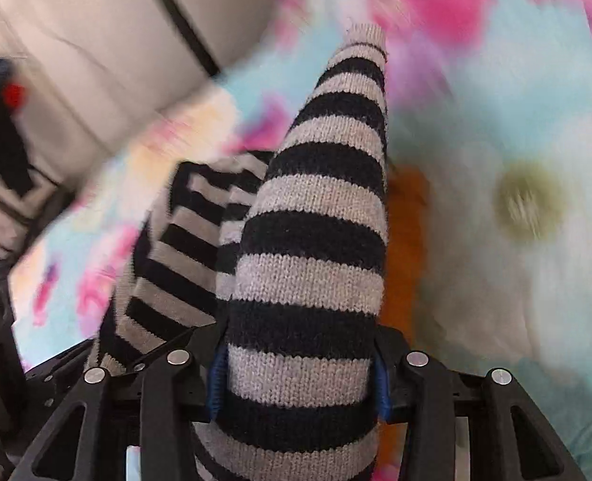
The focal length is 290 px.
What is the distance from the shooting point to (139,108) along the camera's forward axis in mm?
752

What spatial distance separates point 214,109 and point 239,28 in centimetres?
50.9

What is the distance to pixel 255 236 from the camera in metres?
0.088

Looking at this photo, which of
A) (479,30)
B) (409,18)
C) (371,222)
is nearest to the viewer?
(371,222)

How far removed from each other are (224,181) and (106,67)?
2.630 ft

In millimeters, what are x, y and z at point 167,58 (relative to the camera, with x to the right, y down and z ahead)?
(-377, -522, 668)

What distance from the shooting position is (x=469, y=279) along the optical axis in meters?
0.139

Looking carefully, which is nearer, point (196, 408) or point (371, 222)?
point (196, 408)

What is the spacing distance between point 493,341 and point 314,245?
0.364ft

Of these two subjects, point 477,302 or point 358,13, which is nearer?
point 477,302

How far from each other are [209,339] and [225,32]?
900mm

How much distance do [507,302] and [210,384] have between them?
13.3 centimetres

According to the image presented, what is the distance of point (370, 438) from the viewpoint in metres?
0.078

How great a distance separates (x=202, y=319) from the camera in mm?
162

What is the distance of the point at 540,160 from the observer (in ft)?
0.326

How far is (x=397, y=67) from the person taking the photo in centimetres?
19.0

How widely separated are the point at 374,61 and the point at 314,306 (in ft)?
0.354

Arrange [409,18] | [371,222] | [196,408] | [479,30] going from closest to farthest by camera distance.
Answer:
[196,408] → [371,222] → [479,30] → [409,18]

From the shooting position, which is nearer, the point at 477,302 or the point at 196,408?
the point at 196,408

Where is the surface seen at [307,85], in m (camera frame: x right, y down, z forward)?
(0.013, -0.184, 0.313)

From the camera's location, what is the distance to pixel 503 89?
11.4 centimetres

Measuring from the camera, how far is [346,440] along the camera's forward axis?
71mm

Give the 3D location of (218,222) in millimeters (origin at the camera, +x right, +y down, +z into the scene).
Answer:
(-50, -12, 183)
